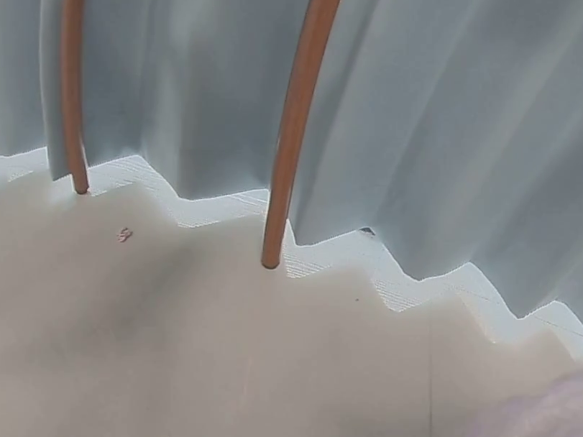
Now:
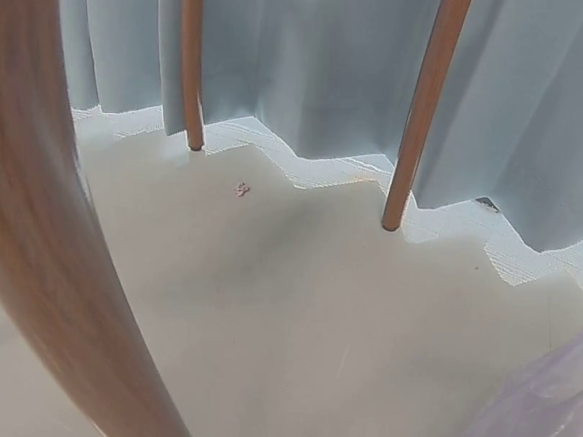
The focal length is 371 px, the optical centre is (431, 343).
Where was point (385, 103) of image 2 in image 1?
[263, 140]
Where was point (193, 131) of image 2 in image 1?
[77, 175]
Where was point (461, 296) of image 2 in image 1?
[340, 329]
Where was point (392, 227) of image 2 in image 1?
[271, 265]
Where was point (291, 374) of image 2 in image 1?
[173, 422]
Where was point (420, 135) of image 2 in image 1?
[288, 177]
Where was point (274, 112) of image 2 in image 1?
[155, 152]
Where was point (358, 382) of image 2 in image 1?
[238, 424]
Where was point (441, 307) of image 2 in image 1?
[320, 342]
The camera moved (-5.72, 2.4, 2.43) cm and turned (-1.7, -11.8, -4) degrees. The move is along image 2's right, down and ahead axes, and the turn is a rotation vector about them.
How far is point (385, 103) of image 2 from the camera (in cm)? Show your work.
Match in image 1: (263, 140)
Lens distortion: too large to triangulate
Depth ≈ 48.6 cm
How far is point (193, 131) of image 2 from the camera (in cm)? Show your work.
Match in image 1: (77, 175)
Lens distortion: too large to triangulate
Depth ≈ 45.3 cm
